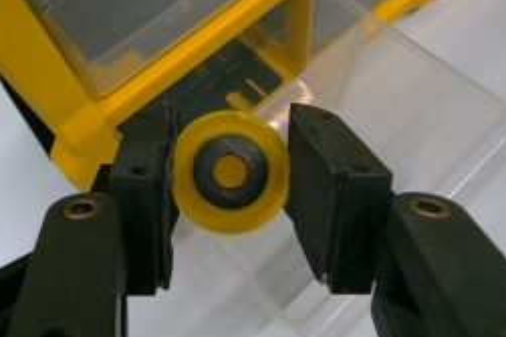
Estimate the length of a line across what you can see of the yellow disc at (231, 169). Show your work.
True span ≈ 2.5 cm
Edges: (231, 111), (231, 233)
Span in the image = 233 − 111 = 122 px
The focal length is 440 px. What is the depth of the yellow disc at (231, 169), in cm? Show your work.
Depth = focal length × true span ÷ span in the image = 440 × 2.5 ÷ 122 = 9.0 cm
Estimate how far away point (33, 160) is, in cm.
30.5
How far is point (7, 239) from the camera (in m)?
0.28
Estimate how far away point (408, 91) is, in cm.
20.4
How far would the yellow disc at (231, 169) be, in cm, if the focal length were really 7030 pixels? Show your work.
Depth = focal length × true span ÷ span in the image = 7030 × 2.5 ÷ 122 = 144.1 cm
